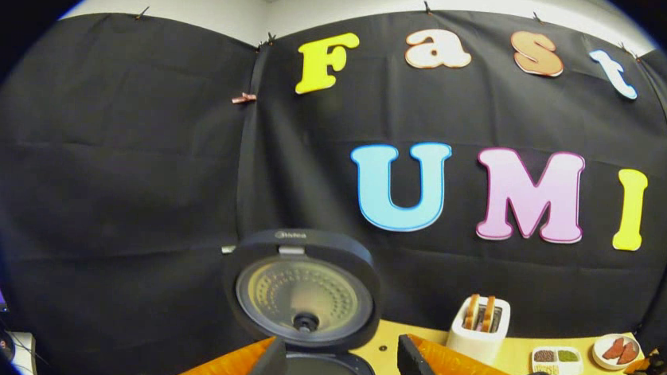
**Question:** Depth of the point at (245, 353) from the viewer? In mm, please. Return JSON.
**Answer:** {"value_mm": 101}

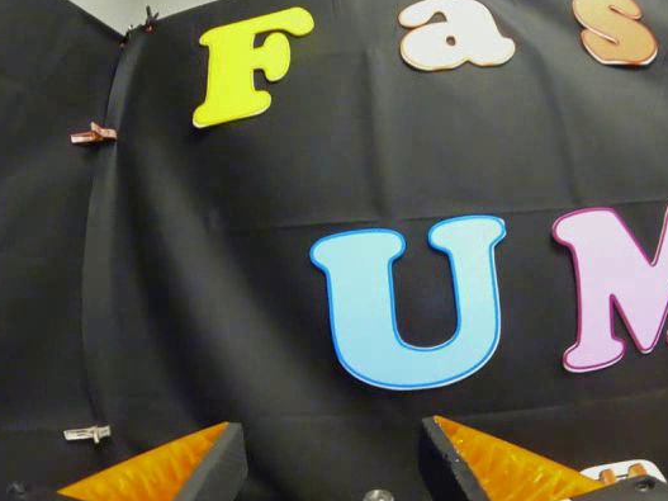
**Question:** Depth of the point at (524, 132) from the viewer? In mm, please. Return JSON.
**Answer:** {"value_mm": 632}

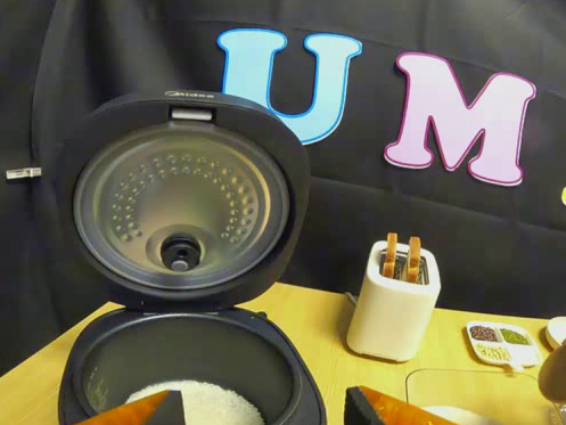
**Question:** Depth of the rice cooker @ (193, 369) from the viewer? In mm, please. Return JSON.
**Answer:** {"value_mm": 371}

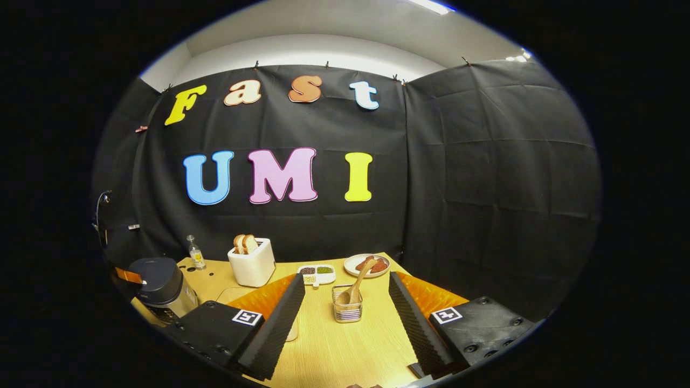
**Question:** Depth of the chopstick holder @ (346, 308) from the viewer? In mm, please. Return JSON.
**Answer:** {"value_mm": 363}

